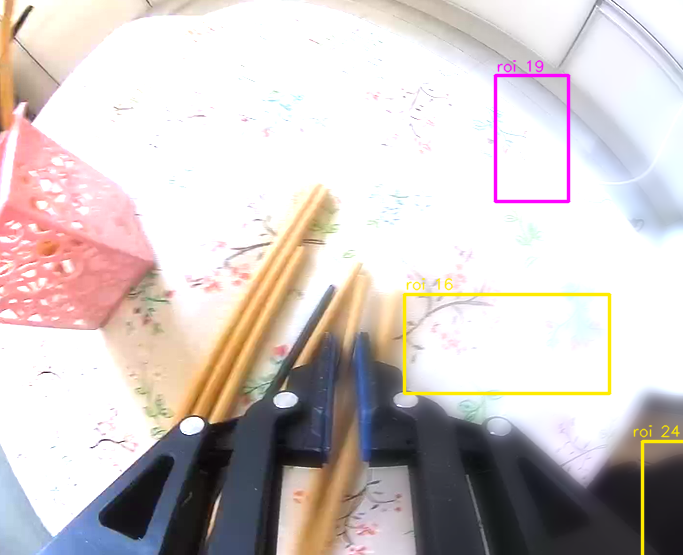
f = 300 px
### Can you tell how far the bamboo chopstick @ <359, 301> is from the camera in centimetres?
Approximately 12.9 cm

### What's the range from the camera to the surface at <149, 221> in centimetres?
Approximately 14.8 cm

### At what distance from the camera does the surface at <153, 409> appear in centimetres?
Approximately 12.8 cm

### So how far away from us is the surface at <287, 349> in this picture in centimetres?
Approximately 12.9 cm

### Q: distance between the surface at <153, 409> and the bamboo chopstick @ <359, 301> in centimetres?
Approximately 12.6 cm

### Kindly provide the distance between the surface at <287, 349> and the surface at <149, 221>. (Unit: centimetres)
Approximately 11.1 cm

